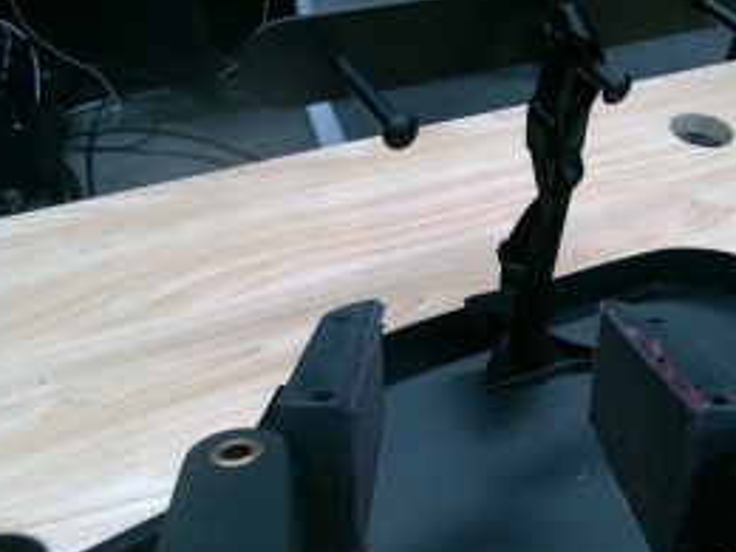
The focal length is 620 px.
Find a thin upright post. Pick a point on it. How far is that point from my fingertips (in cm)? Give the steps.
Where the fingertips would meet: at (486, 352), depth ≈ 11.2 cm
Thin upright post: at (547, 219), depth ≈ 22.8 cm
Ahead = object depth - fingertip depth = 22.8 - 11.2 = 11.6 cm
Right of the fingertips ≈ 3.4 cm
Down from the fingertips ≈ -4.3 cm
Total distance = sqrt(ahead^2 + right^2 + down^2) = sqrt(11.6^2 + 3.4^2 + (-4.3)^2) = 12.8 cm
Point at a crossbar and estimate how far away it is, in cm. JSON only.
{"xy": [454, 32], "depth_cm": 17.6}
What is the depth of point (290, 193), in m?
0.426
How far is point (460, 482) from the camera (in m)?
0.283
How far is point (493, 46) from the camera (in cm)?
18.5
